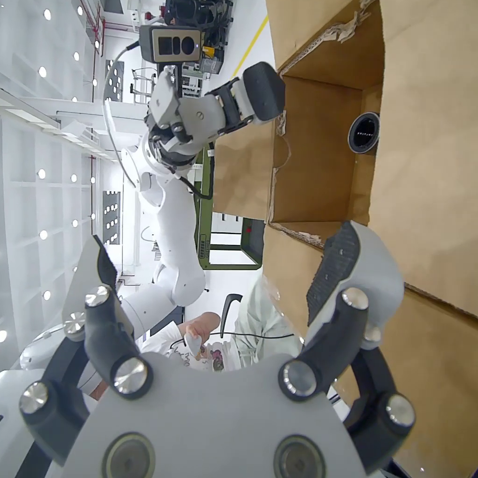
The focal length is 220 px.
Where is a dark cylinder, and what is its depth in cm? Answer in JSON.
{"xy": [364, 132], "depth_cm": 28.0}
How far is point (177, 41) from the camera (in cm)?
23.8
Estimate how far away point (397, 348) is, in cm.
15.0
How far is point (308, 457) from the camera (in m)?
0.046
